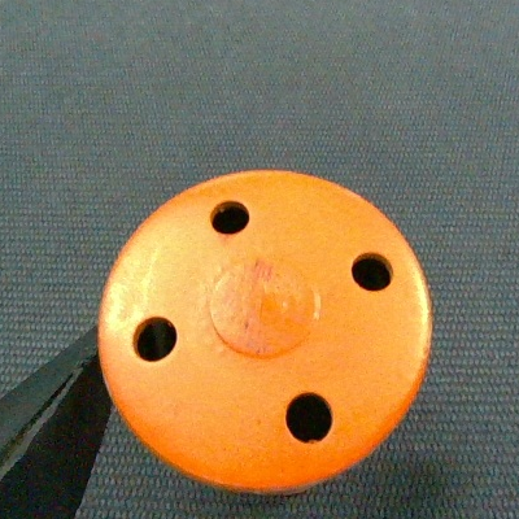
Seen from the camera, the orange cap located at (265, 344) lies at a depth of 2.8 inches.
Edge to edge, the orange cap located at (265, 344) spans 1.9 inches.
